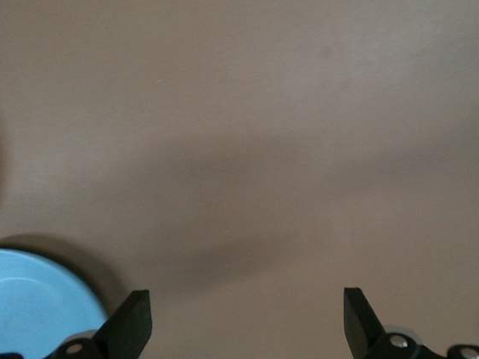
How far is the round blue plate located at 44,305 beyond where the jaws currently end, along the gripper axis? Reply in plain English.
The forward distance from the fingertips along the gripper's pointing direction to the round blue plate located at 44,305 is 5.8 in.

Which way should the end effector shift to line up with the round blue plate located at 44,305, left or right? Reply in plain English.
Aligning the TCP with the round blue plate located at 44,305 requires a shift to the left.

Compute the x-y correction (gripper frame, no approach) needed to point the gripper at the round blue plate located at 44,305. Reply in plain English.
The alignment correction needed for the round blue plate located at 44,305 in the gripper frame is 8.1 in left and 3.3 in down.

